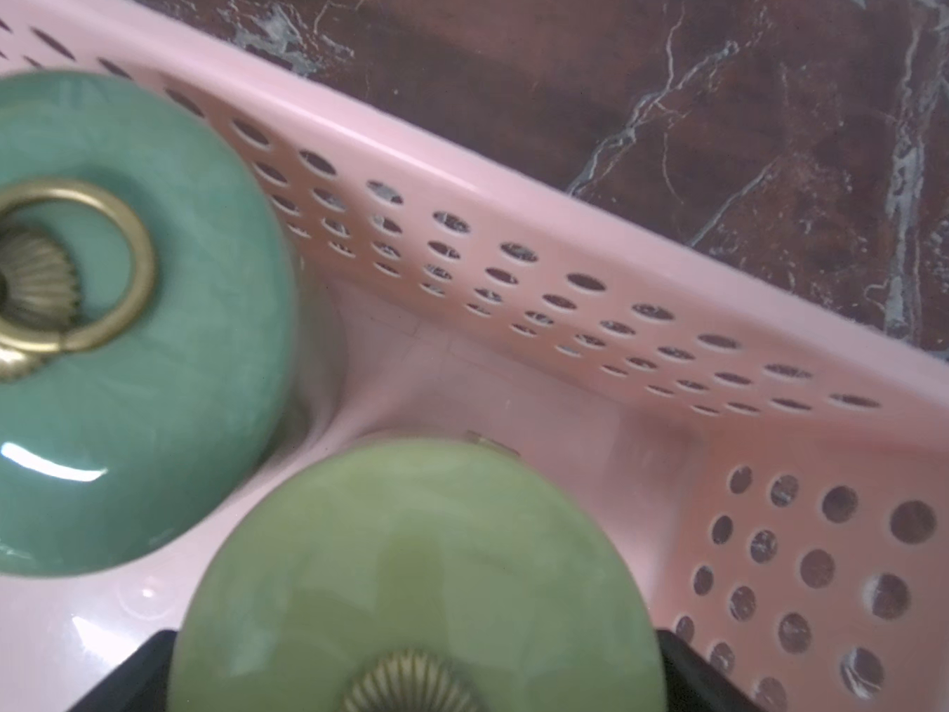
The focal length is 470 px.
the pink basket at x=832, y=497 forward separation from the fingertips along the tool axis (cm): 2.8
the light blue tea canister at x=55, y=292 L/R of the gripper: left
horizontal and vertical TCP correction for the pink basket at x=832, y=497 (cm; positive means right and up): (10.0, 1.5)
Up or down in image to aim the fingers at the light blue tea canister at x=55, y=292: up
the light blue tea canister at x=55, y=292 distance from lens (cm): 6.6
